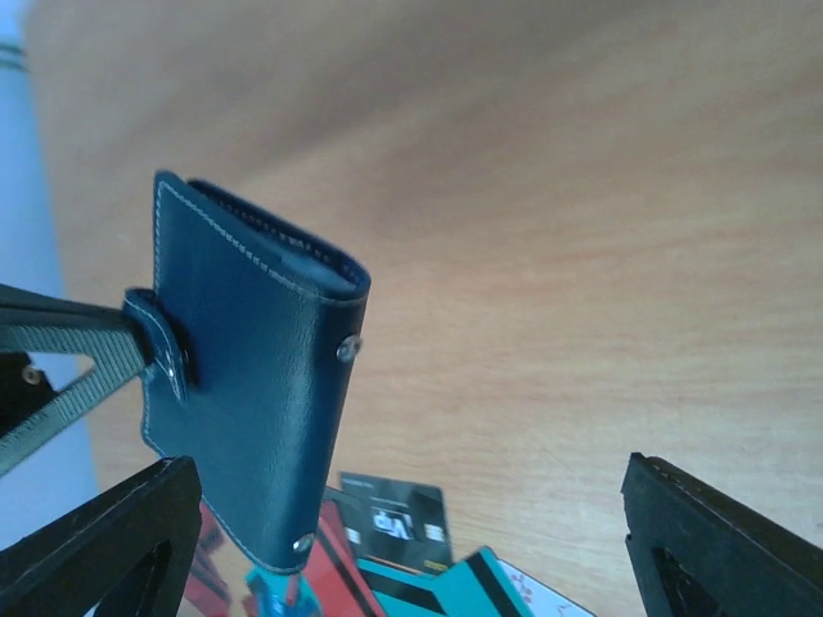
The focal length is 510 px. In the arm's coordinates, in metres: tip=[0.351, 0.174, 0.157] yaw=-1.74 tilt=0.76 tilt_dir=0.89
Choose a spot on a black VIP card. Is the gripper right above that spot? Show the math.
Black VIP card: at (395, 521)
Spot straight below the gripper: (638, 359)
Error right in the image: about -0.134 m
Error up in the image: about -0.117 m
Image right, in the arm's axes = (cos(yaw), sin(yaw)) = (cos(-1.74), sin(-1.74)) = (-0.168, -0.986)
Image up, in the arm's axes = (-sin(yaw), cos(yaw)) = (0.986, -0.168)
Move = error right * image right + error up * image up = -0.134 * (-0.168, -0.986) + (-0.117) * (0.986, -0.168) = (-0.093, 0.152) m
Goal = tip + move = (0.351, 0.174) + (-0.093, 0.152) = (0.258, 0.326) m
Distance to move = sqrt((-0.093)^2 + 0.152^2) = 0.178 m
Lined up (within 0.02 m)? 0.178 >= 0.02, so no
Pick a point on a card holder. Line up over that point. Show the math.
Card holder: at (250, 315)
Spot straight below the gripper: (638, 359)
Error right in the image: about -0.053 m
Error up in the image: about 0.027 m
Image right, in the arm's axes = (cos(yaw), sin(yaw)) = (cos(-1.74), sin(-1.74)) = (-0.168, -0.986)
Image up, in the arm's axes = (-sin(yaw), cos(yaw)) = (0.986, -0.168)
Move = error right * image right + error up * image up = -0.053 * (-0.168, -0.986) + 0.027 * (0.986, -0.168) = (0.036, 0.048) m
Goal = tip + move = (0.351, 0.174) + (0.036, 0.048) = (0.387, 0.222) m
Distance to move = sqrt(0.036^2 + 0.048^2) = 0.060 m
Lined up to begin with (within 0.02 m)? 0.060 >= 0.02, so no
